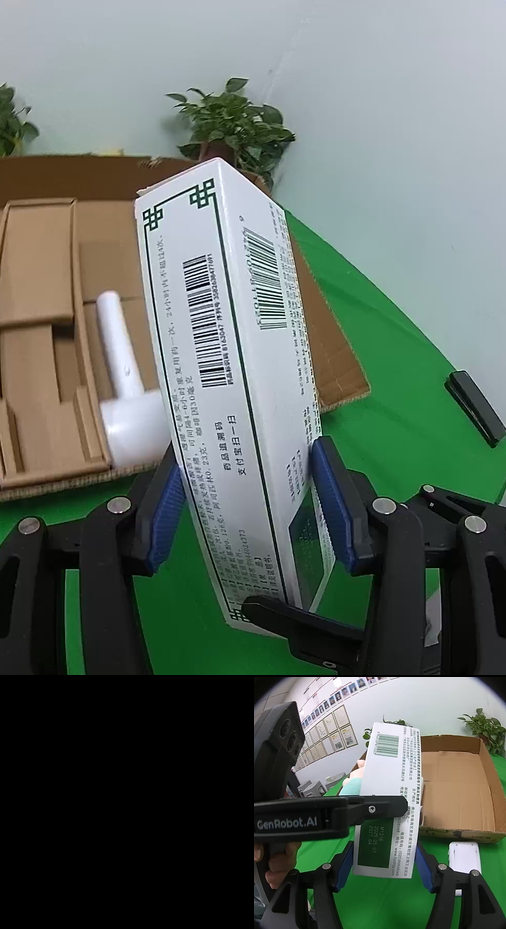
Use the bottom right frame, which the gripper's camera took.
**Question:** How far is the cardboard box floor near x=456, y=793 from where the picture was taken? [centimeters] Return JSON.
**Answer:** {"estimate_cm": 26.7}

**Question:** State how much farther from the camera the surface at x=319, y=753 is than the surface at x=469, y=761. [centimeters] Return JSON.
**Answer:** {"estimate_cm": 155.5}

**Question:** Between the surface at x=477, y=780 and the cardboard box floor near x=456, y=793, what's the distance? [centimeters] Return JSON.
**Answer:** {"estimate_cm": 9.2}

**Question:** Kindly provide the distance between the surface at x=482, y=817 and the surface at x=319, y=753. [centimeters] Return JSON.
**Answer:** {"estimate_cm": 234.5}

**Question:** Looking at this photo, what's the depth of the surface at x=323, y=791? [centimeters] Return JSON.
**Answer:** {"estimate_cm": 199.6}

